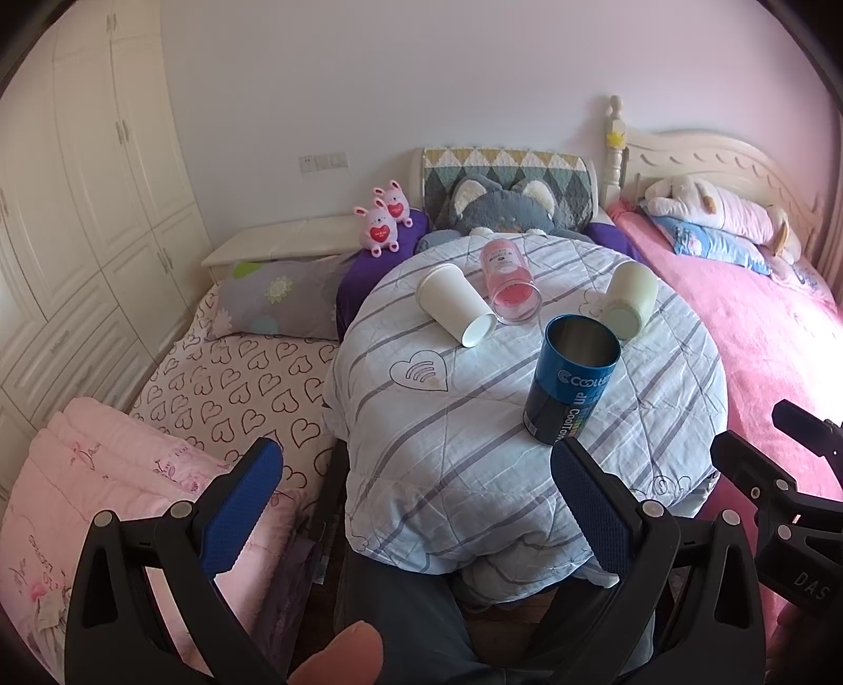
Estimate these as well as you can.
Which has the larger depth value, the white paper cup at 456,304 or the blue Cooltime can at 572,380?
the white paper cup
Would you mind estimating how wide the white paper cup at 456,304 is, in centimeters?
6.1 cm
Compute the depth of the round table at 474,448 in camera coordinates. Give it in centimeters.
28.7 cm
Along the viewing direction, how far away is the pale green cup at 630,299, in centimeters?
34.2 cm
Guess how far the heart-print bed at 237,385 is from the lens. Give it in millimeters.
972 mm
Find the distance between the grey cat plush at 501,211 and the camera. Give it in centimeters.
100.4 cm
